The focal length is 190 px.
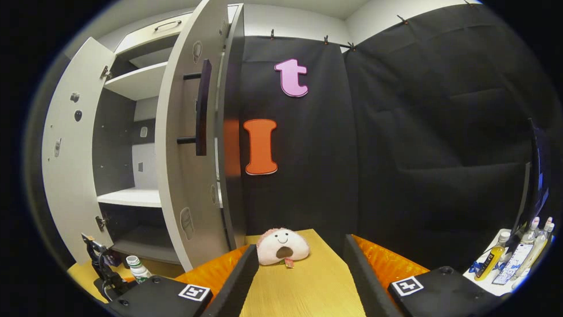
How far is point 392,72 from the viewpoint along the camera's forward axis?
0.741m

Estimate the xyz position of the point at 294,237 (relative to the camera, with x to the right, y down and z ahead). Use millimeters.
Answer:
(44, 335, 622)

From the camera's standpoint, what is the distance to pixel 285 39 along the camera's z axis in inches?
37.99

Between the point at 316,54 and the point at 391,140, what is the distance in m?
0.766

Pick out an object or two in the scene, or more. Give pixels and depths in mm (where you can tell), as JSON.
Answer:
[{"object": "bottle", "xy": [136, 269]}, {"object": "pink plush toy", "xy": [282, 245], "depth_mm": 589}]

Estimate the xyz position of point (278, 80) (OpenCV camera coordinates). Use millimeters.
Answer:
(-21, -492, 923)

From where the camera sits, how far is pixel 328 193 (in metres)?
0.936

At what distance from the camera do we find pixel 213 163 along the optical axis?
0.391m

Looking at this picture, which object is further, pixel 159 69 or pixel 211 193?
pixel 159 69

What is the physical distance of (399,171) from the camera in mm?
732

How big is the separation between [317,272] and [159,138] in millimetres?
633

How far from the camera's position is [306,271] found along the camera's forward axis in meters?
0.515

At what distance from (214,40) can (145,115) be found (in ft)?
1.863

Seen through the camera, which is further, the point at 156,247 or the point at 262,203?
the point at 262,203

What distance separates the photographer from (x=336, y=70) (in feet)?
3.239

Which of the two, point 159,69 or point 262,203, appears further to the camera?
point 262,203

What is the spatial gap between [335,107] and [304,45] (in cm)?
55.0

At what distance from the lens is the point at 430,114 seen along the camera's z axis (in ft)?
1.874
